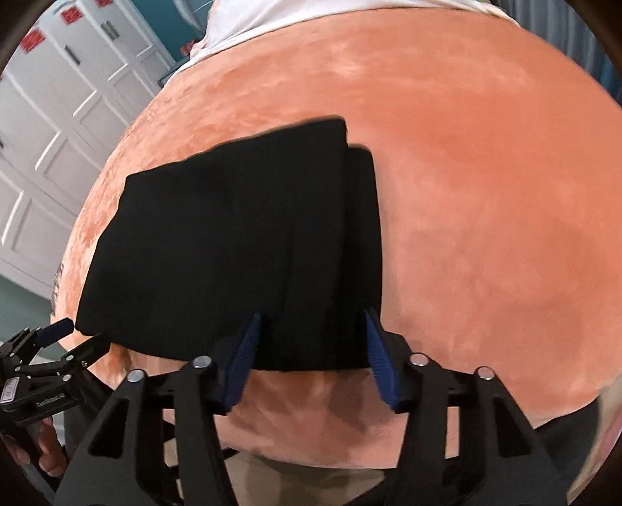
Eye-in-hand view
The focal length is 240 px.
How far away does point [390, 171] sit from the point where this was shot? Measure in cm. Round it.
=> 19 centimetres.
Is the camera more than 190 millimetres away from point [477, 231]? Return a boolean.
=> False
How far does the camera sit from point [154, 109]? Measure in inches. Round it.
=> 22 inches.
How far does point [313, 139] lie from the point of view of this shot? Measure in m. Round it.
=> 0.18 metres.
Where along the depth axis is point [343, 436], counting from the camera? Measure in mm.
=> 113 millimetres.
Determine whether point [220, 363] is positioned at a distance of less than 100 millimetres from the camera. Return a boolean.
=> True
